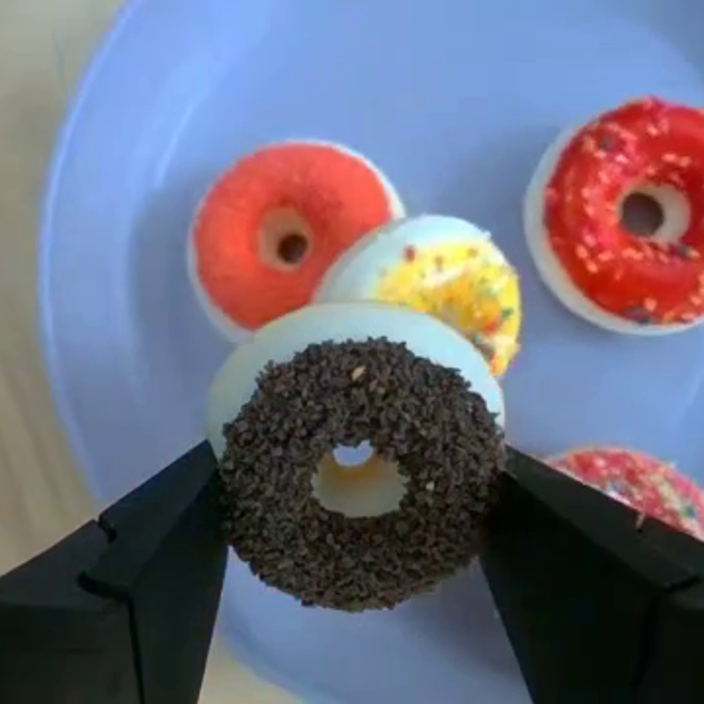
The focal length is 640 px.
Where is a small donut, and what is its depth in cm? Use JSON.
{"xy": [648, 218], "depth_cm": 13.6}
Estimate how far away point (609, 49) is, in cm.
15.0
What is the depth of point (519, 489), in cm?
8.5
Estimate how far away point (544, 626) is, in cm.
8.0
